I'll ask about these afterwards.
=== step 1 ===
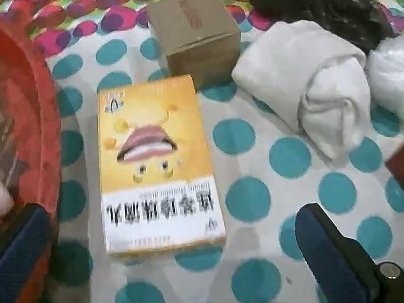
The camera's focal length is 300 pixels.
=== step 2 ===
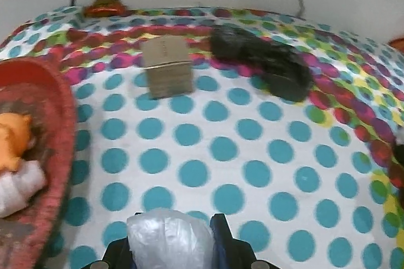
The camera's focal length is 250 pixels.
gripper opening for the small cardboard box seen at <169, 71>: 0.043m
